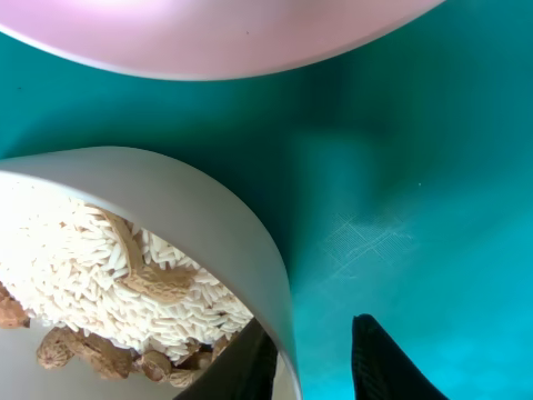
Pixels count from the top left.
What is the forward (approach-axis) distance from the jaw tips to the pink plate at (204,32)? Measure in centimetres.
2.2 cm
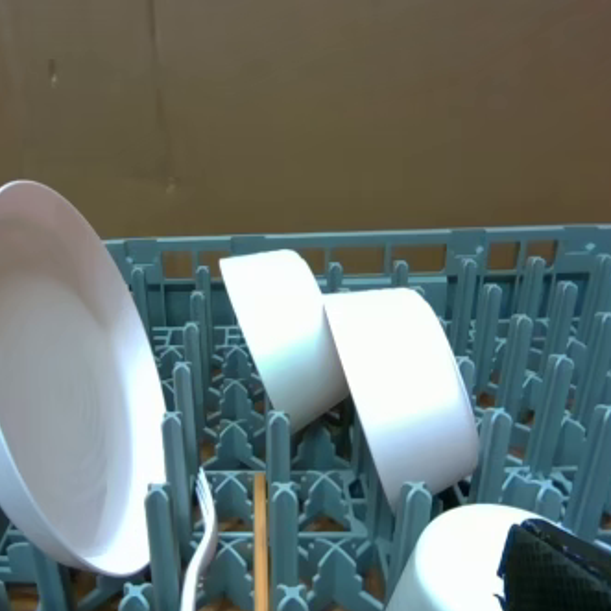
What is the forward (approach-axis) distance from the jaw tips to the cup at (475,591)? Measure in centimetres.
4.7 cm
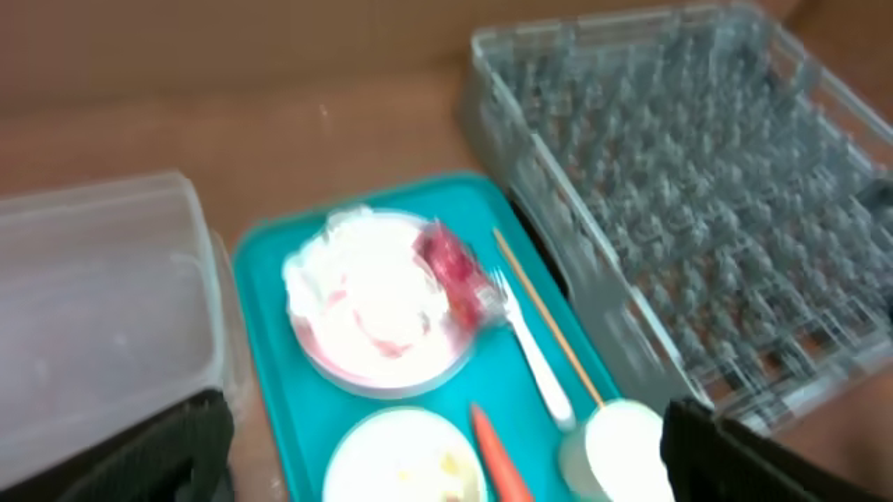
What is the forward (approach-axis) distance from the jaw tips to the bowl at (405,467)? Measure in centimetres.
18.4 cm
